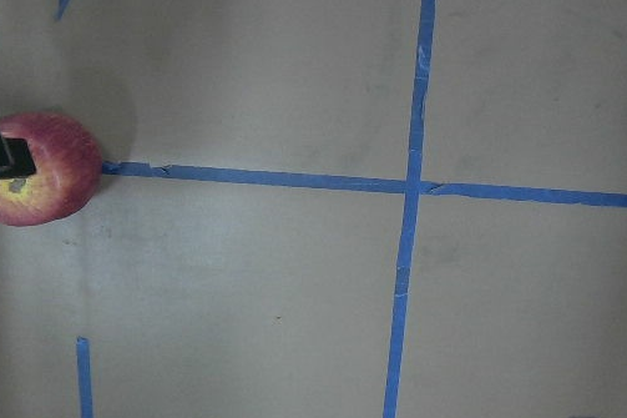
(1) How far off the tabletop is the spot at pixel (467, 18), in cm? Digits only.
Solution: 0.0
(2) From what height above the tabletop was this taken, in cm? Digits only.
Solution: 41.1
